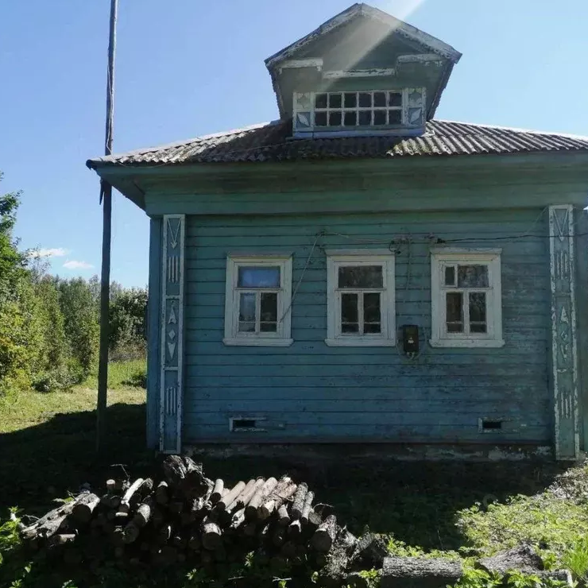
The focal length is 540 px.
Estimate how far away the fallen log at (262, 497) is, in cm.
456.4
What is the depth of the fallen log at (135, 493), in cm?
447.3
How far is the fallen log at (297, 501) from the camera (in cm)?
454.1
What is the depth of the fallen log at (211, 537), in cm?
420.3
